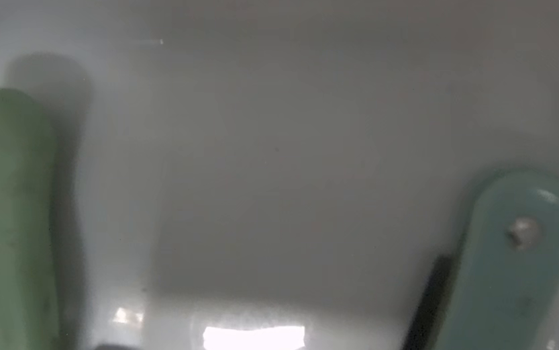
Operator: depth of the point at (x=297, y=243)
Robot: 9.8 cm
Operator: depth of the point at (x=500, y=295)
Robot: 9.0 cm
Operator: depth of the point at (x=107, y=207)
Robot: 9.9 cm
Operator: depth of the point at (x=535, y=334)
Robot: 9.2 cm
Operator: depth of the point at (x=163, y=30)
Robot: 8.8 cm
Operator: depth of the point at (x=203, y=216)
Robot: 9.8 cm
